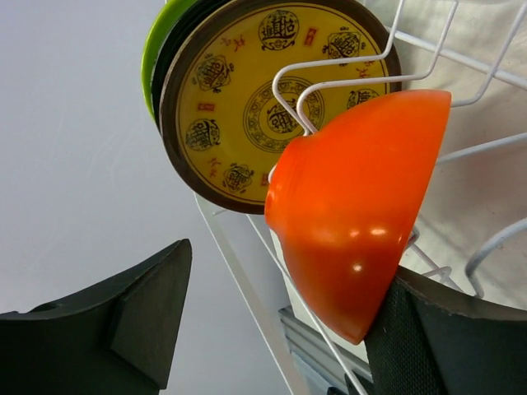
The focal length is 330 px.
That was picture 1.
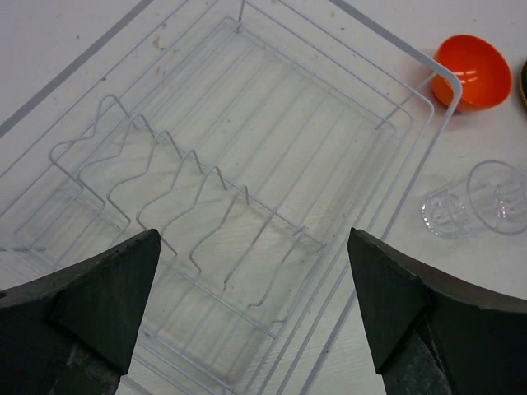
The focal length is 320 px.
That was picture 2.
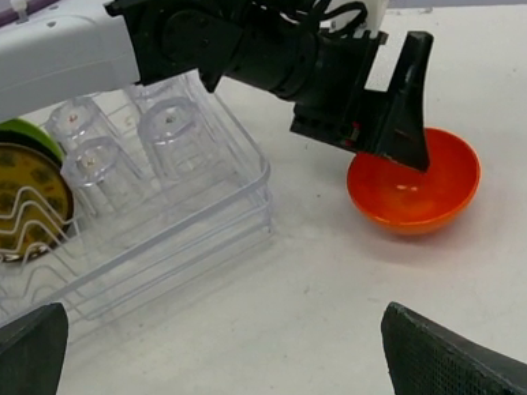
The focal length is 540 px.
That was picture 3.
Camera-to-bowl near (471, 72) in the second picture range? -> 45.8 centimetres
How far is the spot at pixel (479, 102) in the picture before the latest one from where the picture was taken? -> 44.3 centimetres
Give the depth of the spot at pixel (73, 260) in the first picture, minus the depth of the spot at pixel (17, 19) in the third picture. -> 12.3 centimetres
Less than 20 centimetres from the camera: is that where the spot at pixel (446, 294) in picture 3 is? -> no
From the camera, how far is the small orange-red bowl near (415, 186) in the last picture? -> 51.8 centimetres
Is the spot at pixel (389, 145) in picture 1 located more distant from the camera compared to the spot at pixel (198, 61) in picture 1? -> no
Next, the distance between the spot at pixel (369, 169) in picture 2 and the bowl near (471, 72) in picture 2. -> 21.9 centimetres
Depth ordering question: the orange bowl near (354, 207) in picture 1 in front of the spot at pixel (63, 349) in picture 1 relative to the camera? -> no
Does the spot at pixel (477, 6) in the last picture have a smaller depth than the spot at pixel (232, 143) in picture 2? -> no
